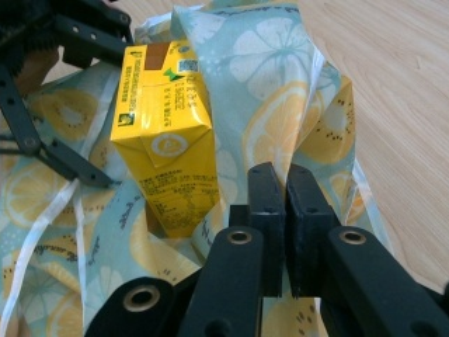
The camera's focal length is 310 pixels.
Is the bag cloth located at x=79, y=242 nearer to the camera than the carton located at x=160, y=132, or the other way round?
carton
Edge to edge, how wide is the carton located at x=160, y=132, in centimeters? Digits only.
4.0
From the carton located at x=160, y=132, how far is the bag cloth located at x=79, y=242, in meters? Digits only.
0.120
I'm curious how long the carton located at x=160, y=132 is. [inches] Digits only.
4.3
